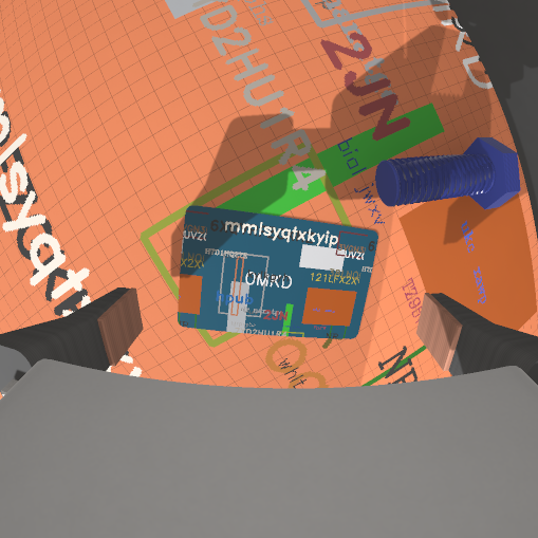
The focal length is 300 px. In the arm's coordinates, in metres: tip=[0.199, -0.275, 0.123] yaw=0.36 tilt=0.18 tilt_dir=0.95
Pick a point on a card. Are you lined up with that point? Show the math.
Card: pixel (273, 274)
Spot straight below the gripper: (270, 291)
Offset right in the image ≈ 0.001 m
Offset up in the image ≈ 0.008 m
Image right, in the arm's axes = (cos(yaw), sin(yaw)) = (cos(0.36), sin(0.36)) = (0.936, 0.352)
Image up, in the arm's axes = (-sin(yaw), cos(yaw)) = (-0.352, 0.936)
Move = offset right * image right + offset up * image up = 0.001 * (0.936, 0.352) + 0.008 * (-0.352, 0.936) = (-0.002, 0.008) m
New position = tip + move = (0.199, -0.275) + (-0.002, 0.008) = (0.197, -0.267) m
Distance to move = sqrt((-0.002)^2 + 0.008^2) = 0.008 m
Lined up (within 0.02 m)? 0.008 < 0.02, so yes
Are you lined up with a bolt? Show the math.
Bolt: pixel (451, 175)
Spot straight below the gripper: (270, 291)
Offset right in the image ≈ 0.072 m
Offset up in the image ≈ 0.054 m
Image right, in the arm's axes = (cos(yaw), sin(yaw)) = (cos(0.36), sin(0.36)) = (0.936, 0.352)
Image up, in the arm's axes = (-sin(yaw), cos(yaw)) = (-0.352, 0.936)
Move = offset right * image right + offset up * image up = 0.072 * (0.936, 0.352) + 0.054 * (-0.352, 0.936) = (0.048, 0.076) m
New position = tip + move = (0.199, -0.275) + (0.048, 0.076) = (0.247, -0.199) m
Distance to move = sqrt(0.048^2 + 0.076^2) = 0.090 m
Lined up (within 0.02 m)? 0.090 >= 0.02, so no
